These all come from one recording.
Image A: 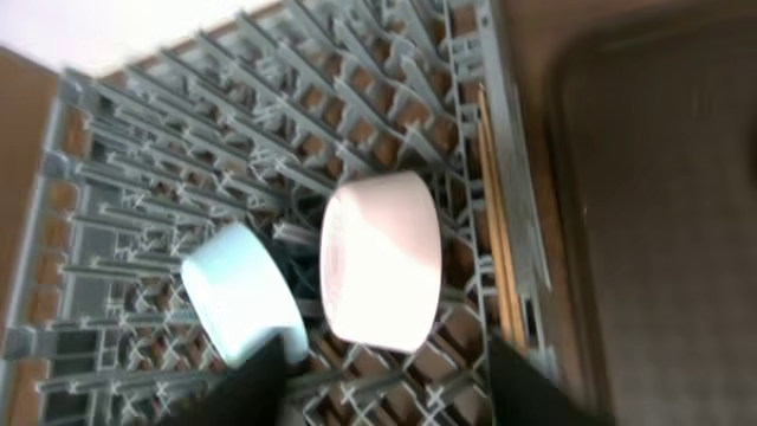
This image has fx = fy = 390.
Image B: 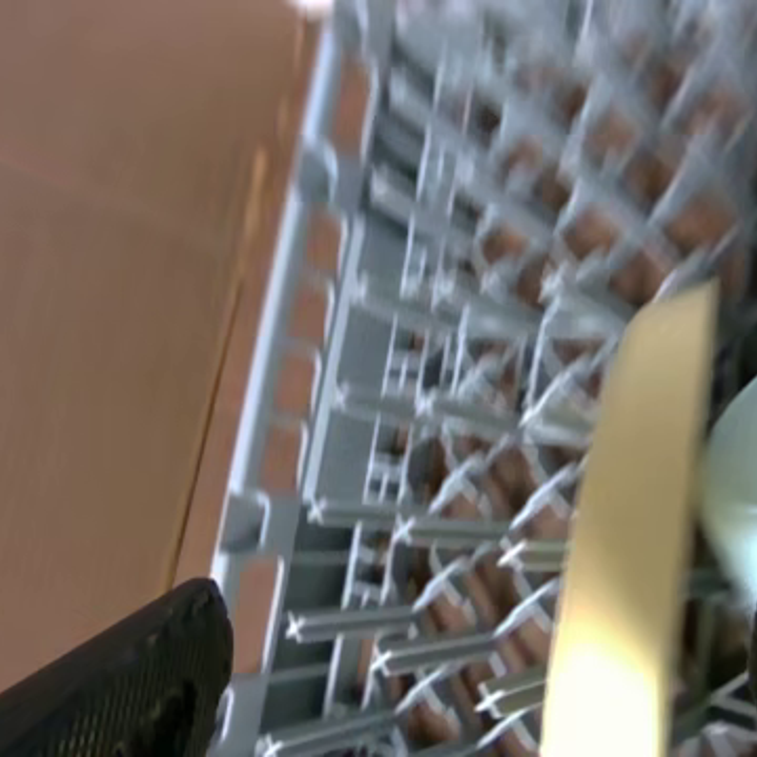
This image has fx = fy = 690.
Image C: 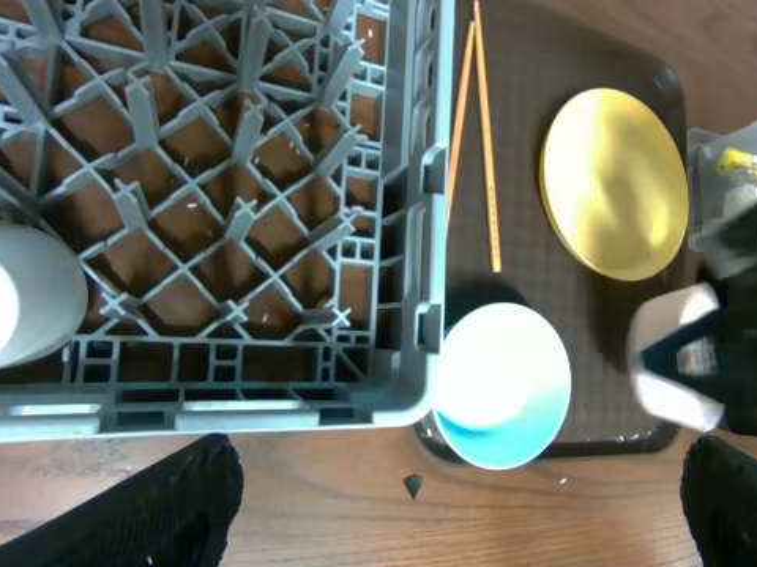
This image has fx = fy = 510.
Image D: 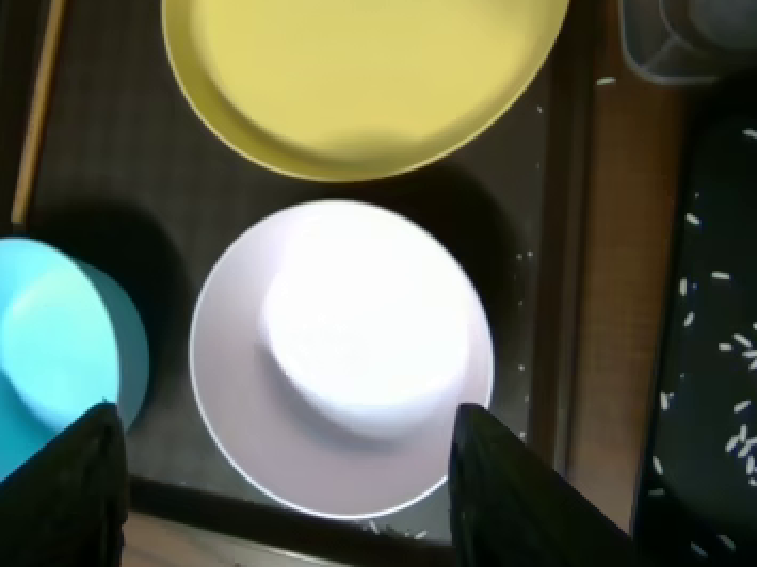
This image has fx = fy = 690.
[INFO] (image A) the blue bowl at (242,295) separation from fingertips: 18 centimetres
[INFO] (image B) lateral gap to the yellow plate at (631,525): 3 centimetres to the right
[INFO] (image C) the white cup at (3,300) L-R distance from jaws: 18 centimetres to the left
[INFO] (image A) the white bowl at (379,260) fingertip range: 11 centimetres
